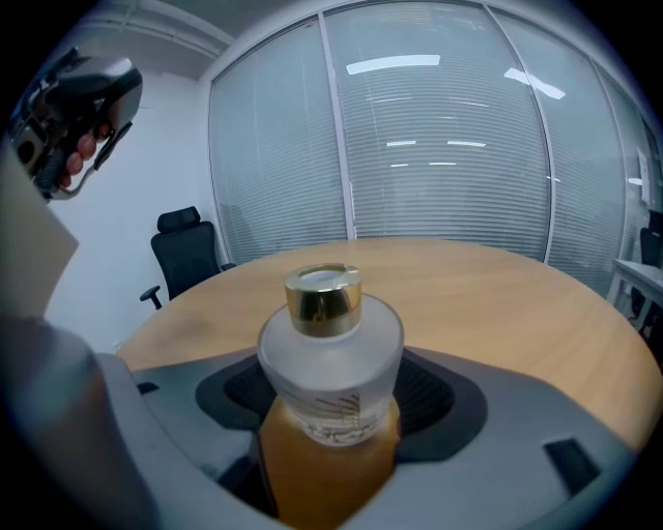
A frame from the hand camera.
Is point [244, 136] further back in the scene than the gold cap at [325, 306]? True or false?
True
Estimate the distance that separates point [305, 131] and point [202, 187].
1038 mm
Who's closer to the camera, point [305, 131] or point [198, 212]?
Point [305, 131]
Compare the depth of point [322, 230] and point [212, 184]; which is closer to the camera?
Point [322, 230]
